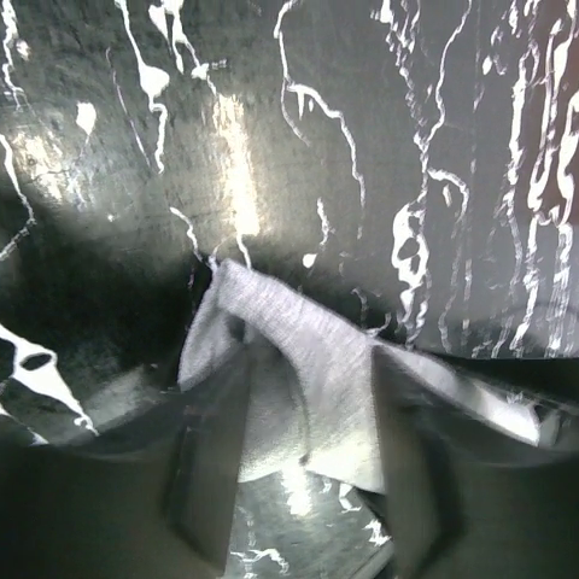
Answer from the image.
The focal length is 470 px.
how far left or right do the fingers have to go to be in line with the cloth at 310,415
Approximately 1mm left.

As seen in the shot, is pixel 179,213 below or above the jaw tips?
Pixel 179,213 appears above the jaw tips in the shot.

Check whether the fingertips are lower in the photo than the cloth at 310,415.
No.

